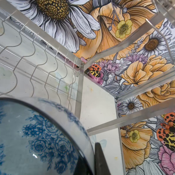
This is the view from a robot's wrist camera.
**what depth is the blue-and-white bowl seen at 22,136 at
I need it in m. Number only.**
0.115

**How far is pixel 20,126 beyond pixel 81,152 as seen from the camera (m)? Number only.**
0.045

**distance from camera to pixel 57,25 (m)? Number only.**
0.378

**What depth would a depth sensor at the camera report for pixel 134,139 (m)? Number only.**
0.510

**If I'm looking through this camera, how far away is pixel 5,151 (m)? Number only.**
0.107

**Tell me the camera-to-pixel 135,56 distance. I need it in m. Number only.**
0.451

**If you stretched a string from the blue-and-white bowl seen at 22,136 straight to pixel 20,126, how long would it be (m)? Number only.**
0.013

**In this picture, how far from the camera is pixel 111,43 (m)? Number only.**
0.414

